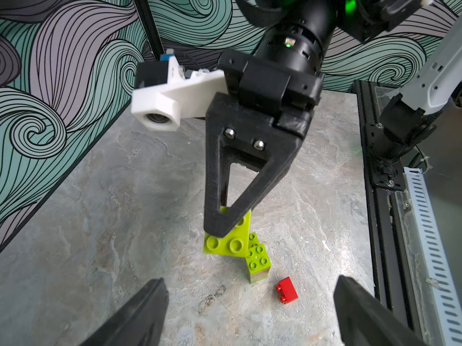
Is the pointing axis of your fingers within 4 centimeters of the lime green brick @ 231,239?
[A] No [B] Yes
B
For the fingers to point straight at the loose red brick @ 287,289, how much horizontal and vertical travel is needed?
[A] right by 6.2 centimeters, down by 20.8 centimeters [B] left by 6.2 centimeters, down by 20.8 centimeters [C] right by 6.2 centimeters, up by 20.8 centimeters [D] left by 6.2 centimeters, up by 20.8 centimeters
A
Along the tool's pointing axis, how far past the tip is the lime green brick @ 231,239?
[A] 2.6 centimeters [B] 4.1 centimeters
B
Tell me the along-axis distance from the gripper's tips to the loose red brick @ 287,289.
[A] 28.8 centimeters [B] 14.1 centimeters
B
